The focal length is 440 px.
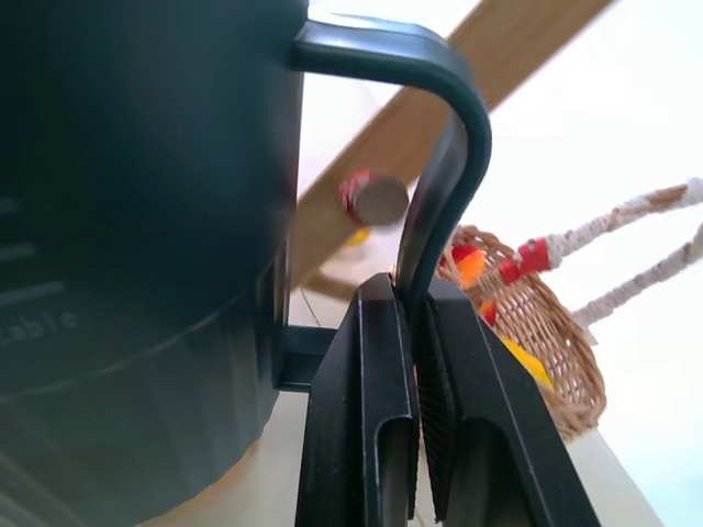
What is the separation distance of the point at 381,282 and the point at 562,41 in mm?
81

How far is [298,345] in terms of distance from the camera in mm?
112

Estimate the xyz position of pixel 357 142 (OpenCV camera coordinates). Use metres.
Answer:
(0.004, -0.036, 0.130)

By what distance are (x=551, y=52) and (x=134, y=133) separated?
0.105m

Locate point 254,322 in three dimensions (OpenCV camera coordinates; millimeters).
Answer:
(-17, 11, 81)

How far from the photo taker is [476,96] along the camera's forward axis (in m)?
0.062

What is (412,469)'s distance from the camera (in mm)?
62

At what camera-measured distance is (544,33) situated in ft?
0.353

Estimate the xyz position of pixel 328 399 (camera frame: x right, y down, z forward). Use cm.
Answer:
(-0.2, 2.0, 6.3)

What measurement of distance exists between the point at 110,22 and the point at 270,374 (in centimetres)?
7.5

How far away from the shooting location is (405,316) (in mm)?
81

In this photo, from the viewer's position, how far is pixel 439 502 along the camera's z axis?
6.6 cm

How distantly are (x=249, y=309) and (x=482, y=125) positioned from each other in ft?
0.160

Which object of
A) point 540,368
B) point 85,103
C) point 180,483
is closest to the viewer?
point 85,103

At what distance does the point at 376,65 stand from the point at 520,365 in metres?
0.049

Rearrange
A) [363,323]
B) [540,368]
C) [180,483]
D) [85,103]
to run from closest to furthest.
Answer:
[85,103]
[363,323]
[180,483]
[540,368]

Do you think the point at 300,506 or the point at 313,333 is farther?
the point at 313,333

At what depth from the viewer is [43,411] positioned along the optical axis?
2.62 inches

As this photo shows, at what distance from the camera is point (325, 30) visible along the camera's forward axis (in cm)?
6.1

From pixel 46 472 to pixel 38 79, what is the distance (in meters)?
0.068

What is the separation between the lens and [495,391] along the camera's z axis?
62 mm

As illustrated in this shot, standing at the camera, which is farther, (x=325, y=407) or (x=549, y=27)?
(x=549, y=27)

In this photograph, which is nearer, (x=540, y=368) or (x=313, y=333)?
(x=313, y=333)
